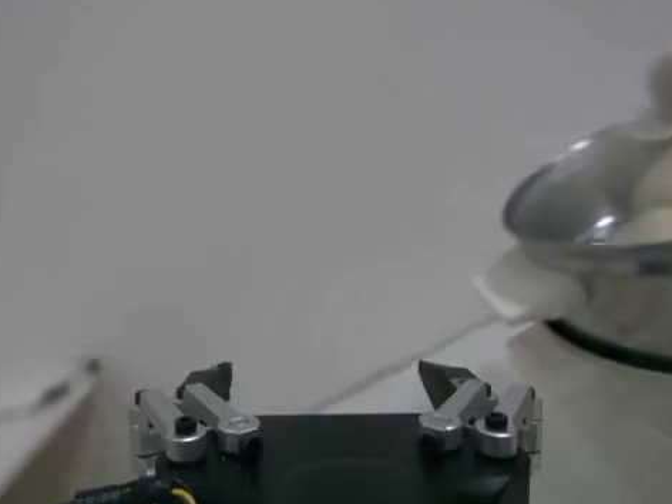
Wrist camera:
The estimated depth of the spot at (611, 496) from the camera is 0.36m.
Along the camera's viewing axis, the spot at (93, 154) is 0.59m out.
In camera coordinates, the spot at (289, 291) has a depth of 0.64m.
